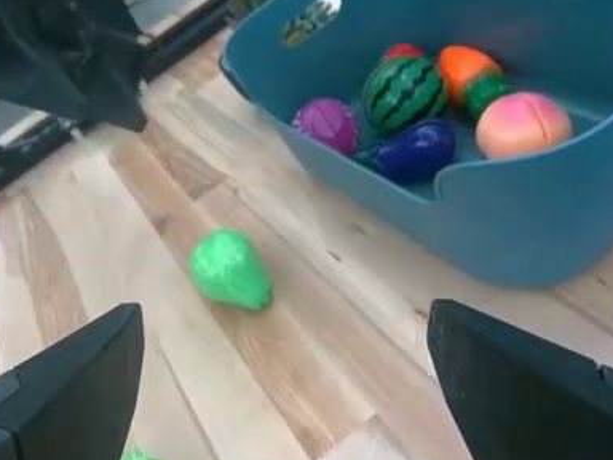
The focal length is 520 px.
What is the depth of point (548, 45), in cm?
35.1
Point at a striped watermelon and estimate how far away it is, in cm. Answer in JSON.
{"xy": [401, 91], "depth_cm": 37.0}
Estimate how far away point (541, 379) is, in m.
0.07
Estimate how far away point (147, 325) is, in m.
0.40
